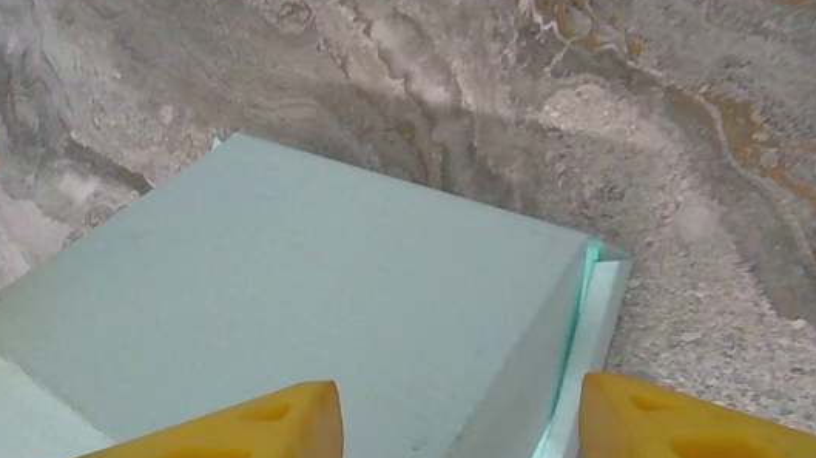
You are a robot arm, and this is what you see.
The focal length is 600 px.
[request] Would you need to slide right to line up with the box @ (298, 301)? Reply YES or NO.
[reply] NO
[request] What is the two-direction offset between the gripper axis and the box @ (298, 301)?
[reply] In the gripper frame, pointing the fingers straight at the box @ (298, 301) calls for a shift of 4.2 centimeters to the left and 2.5 centimeters down.
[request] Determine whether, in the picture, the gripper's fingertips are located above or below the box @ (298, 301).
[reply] The gripper's fingertips appear below the box @ (298, 301) in the picture.
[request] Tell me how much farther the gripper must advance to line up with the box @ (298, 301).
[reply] The approach-axis offset between the TCP and the box @ (298, 301) is 6.1 centimeters.
